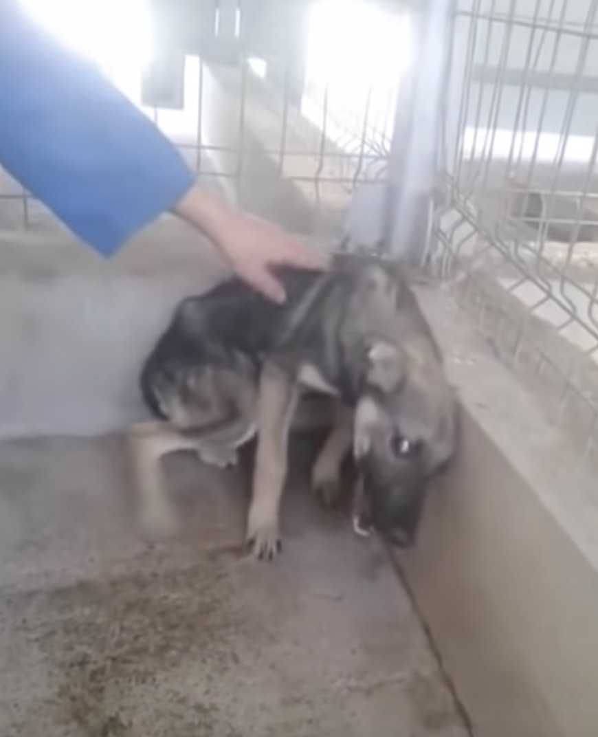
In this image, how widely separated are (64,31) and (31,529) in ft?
2.60

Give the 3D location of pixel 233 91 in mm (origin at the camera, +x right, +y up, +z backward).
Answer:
(-157, 660, -2225)

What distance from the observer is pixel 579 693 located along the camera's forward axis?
104 centimetres

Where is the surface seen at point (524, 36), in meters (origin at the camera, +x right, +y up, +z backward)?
(0.56, 0.83, -2.33)

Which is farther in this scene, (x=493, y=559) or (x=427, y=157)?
(x=427, y=157)

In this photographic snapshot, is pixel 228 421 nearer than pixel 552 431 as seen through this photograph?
No

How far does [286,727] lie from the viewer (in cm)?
122

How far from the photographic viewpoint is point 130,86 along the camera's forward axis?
2068 millimetres

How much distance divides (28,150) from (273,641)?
768 mm

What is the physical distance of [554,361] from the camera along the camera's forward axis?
136 cm

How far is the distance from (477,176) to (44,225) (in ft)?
2.83

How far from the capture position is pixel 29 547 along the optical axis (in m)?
1.50

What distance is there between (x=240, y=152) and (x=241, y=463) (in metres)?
0.62

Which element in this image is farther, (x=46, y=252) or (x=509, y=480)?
(x=46, y=252)

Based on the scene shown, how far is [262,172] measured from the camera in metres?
1.95

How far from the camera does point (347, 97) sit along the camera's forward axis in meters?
1.98

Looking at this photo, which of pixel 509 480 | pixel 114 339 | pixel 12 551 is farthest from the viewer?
pixel 114 339

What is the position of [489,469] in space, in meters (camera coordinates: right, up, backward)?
(0.26, -0.14, -1.27)

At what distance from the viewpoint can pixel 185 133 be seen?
2436 millimetres

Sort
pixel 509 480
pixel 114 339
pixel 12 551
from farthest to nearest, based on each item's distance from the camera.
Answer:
pixel 114 339 > pixel 12 551 > pixel 509 480

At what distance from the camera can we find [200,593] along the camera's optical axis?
4.73 ft

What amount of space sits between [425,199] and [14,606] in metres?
1.03

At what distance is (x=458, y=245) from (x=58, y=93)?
0.89 m
